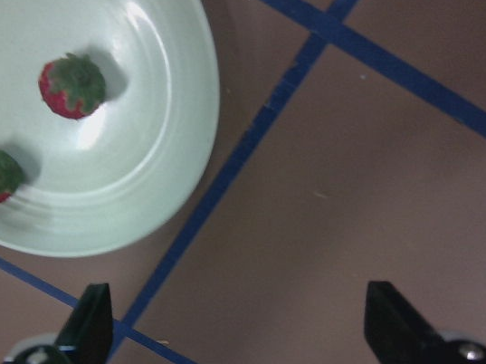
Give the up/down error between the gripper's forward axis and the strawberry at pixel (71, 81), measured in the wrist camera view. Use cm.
Estimate: 7.9cm up.
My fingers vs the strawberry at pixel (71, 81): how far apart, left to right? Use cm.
Looks like 7.8cm to the left.
